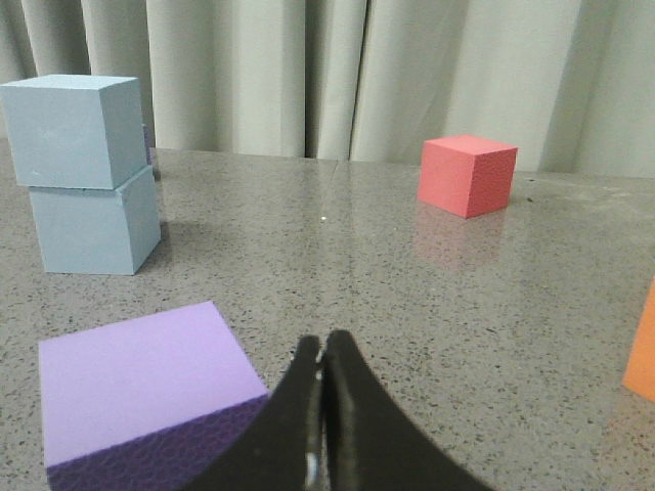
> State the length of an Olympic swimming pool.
An Olympic swimming pool is 50 metres long.
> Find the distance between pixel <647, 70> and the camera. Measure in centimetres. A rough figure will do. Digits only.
57
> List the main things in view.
light blue, purple, red and orange blocks, speckled surface, pale curtain, dark gripper
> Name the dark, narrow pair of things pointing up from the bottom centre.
gripper fingers
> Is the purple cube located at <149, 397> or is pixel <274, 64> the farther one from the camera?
pixel <274, 64>
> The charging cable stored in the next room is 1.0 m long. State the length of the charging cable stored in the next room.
1.0 m
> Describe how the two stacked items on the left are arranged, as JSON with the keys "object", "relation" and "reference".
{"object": "upper light blue block", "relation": "on", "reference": "lower light blue block"}
